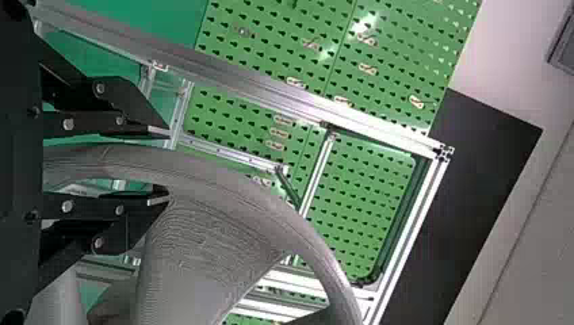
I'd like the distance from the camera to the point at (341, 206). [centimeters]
It's 124.5 cm away.
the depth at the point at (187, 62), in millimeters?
Approximately 261 mm.
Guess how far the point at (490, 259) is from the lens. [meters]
It's about 1.541 m away.
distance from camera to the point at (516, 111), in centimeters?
The point at (516, 111) sits about 140.6 cm away.
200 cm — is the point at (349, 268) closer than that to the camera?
yep
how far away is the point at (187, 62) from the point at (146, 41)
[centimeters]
Around 3.8 cm, point to point.
